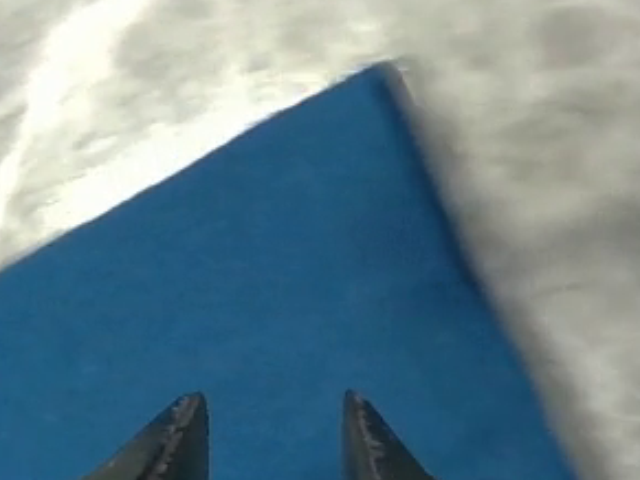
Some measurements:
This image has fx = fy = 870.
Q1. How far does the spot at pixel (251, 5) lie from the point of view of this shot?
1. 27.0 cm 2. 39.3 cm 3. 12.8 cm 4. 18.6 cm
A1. 4

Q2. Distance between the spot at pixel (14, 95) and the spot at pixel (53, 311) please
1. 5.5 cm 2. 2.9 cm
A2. 1

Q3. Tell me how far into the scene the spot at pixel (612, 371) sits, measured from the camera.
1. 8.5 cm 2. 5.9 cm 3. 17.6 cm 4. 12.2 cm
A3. 3

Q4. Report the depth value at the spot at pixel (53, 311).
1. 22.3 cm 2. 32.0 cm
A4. 1

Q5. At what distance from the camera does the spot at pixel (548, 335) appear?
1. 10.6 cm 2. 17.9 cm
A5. 2

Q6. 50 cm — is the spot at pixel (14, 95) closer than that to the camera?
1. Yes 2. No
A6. 1

